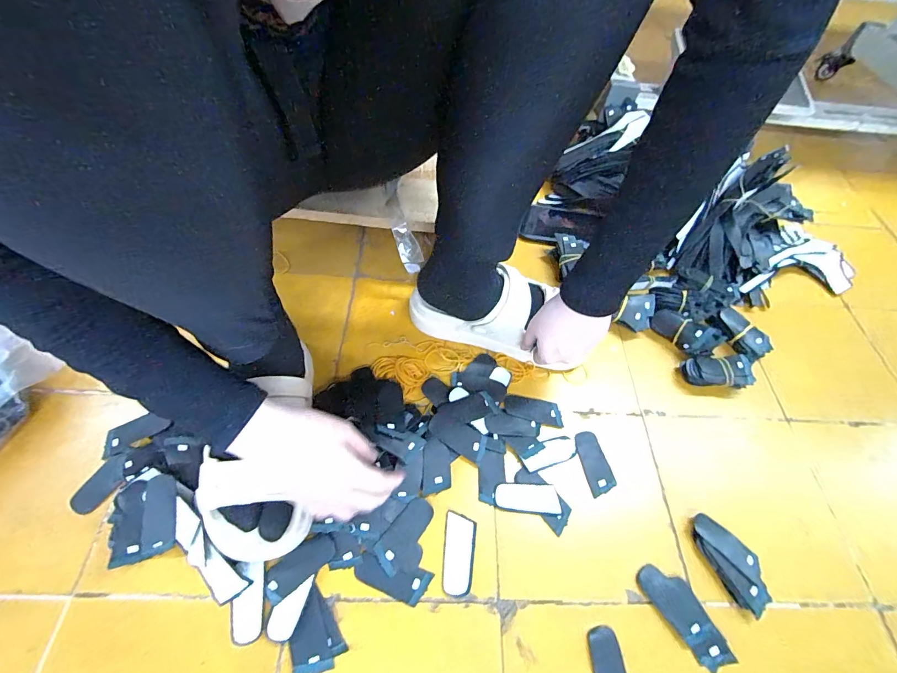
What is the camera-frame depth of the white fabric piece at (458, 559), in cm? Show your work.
Edge pixels: (462, 515), (456, 597)
Physical span parallel to the image plane ≈ 8.5 cm
Apparent span = √((462 - 456)² + (597 - 515)²) = 82 px
Focal length ≈ 380 px
Depth = focal length · physical span / apparent span = 380 · 8.5 / 82 = 39.4 cm
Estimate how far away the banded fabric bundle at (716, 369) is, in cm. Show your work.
Edge pixels: (679, 371), (752, 371)
Physical span parallel to the image plane ≈ 10.0 cm
Apparent span = 752 - 679 = 73 px
Depth = focal length · physical span / apparent span = 380 · 10.0 / 73 = 52.1 cm
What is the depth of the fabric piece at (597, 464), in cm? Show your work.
Edge pixels: (582, 431), (606, 493)
Physical span parallel to the image plane ≈ 7.9 cm
Apparent span = √((606 - 582)² + (493 - 431)²) = 66 px
Depth = focal length · physical span / apparent span = 380 · 7.9 / 66 = 45.5 cm
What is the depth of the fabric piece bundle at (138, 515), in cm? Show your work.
Edge pixels: (138, 477), (138, 562)
Physical span parallel to the image plane ≈ 8.5 cm
Apparent span = 562 - 477 = 85 px
Depth = focal length · physical span / apparent span = 380 · 8.5 / 85 = 38.0 cm
